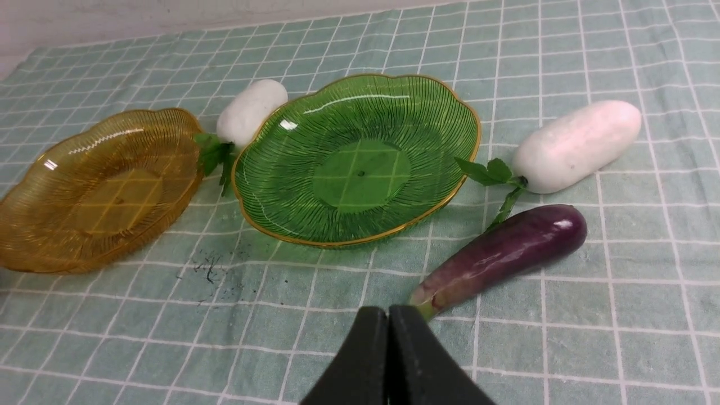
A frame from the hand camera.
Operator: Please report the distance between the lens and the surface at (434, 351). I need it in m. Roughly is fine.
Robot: Approx. 0.09 m.
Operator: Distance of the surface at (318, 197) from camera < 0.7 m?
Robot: Yes.
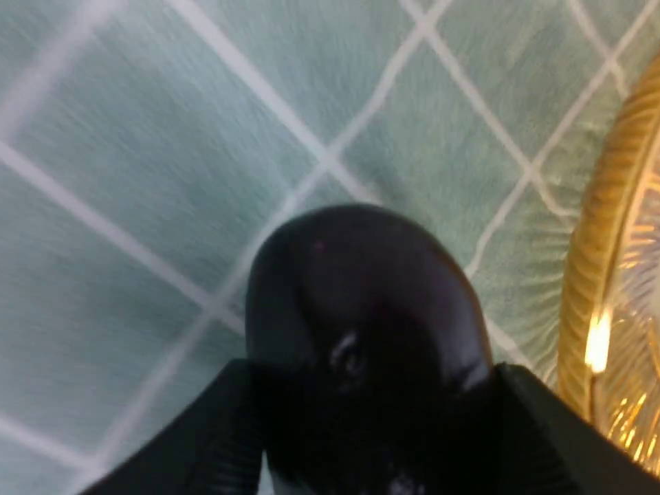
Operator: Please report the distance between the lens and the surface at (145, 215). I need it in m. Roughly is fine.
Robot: Approx. 0.13 m.
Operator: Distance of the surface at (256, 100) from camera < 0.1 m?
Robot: No.
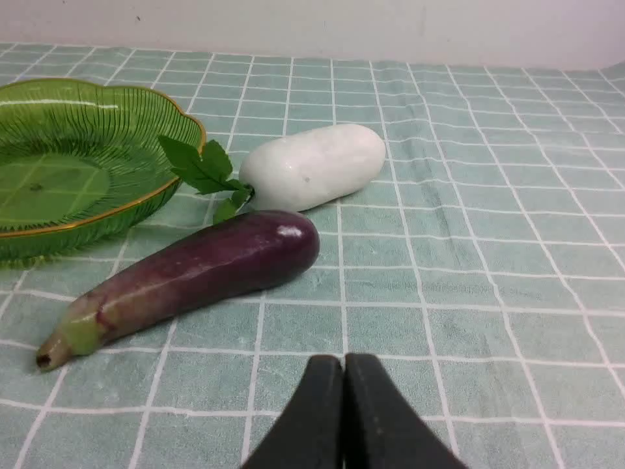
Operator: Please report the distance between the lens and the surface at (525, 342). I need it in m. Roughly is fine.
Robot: Approx. 0.33 m.
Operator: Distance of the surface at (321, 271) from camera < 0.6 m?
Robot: Yes.
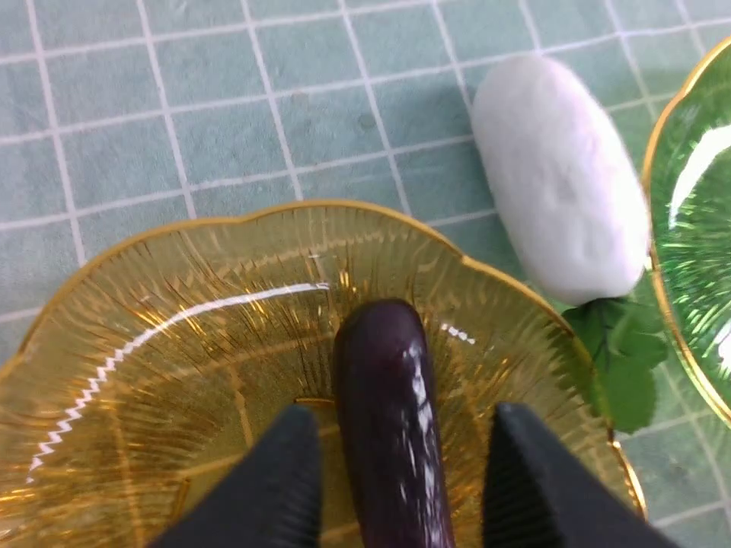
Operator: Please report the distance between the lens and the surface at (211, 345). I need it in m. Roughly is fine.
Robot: Approx. 0.28 m.
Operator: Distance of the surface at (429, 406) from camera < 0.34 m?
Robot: Yes.
